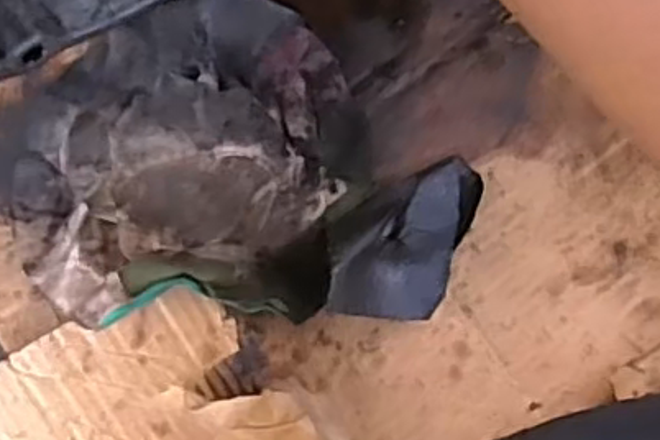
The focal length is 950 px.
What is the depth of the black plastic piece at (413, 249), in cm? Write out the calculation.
Endpoints: (426, 167), (425, 320)
True span ≈ 7.0 cm
Span in pixels = sqrt((426 - 425)^2 + (320 - 167)^2) = 153 px
Distance = focal length * true span / span in pixels = 950 * 7.0 / 153 = 43.5 cm
